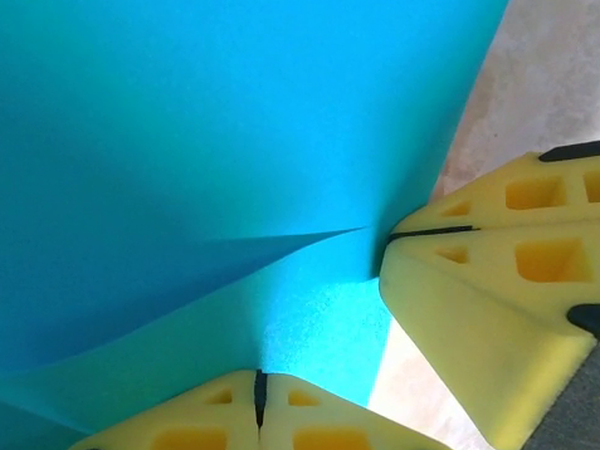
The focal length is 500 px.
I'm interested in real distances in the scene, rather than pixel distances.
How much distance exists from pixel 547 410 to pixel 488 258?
2.5cm

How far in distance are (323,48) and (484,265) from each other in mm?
45

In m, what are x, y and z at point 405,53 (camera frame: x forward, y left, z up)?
(0.082, -0.017, 0.028)

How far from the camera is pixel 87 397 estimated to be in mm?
66

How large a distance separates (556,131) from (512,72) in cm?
4.0

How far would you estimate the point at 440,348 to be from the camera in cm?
9.5

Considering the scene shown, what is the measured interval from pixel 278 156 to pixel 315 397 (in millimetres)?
39

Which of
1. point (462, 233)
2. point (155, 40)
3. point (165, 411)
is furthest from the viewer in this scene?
point (462, 233)

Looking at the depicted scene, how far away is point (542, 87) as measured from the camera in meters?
0.124

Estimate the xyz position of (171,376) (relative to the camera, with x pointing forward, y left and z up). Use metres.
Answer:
(0.077, 0.020, -0.024)

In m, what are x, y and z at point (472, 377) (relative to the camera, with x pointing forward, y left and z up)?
(0.089, -0.030, -0.027)

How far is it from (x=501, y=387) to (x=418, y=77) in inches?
2.11

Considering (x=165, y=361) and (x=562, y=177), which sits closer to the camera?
(x=165, y=361)

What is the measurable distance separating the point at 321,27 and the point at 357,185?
3.1 cm

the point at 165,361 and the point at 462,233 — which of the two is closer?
the point at 165,361

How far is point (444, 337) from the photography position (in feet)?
0.305

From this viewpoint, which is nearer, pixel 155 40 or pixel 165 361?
pixel 155 40

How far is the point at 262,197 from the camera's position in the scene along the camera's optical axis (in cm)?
7.5

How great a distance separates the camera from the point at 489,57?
102mm

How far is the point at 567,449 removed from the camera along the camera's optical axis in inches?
3.34

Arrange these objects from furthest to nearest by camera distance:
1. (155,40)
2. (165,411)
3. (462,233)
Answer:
1. (462,233)
2. (165,411)
3. (155,40)

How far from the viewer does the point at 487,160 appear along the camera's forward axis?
0.120 meters

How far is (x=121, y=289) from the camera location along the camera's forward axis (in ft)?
0.208
